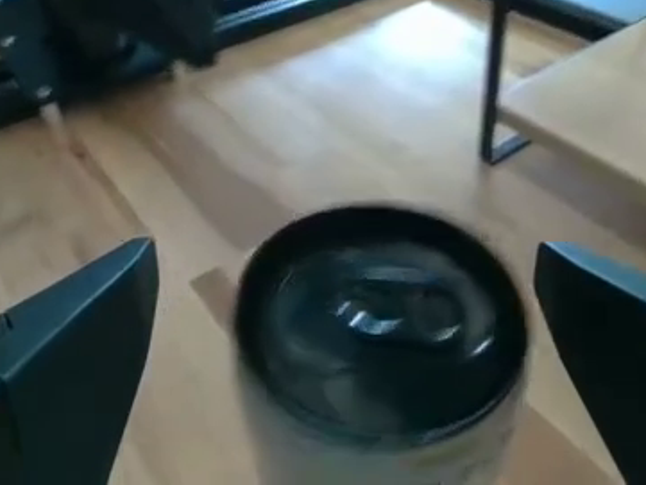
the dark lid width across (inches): 2.0
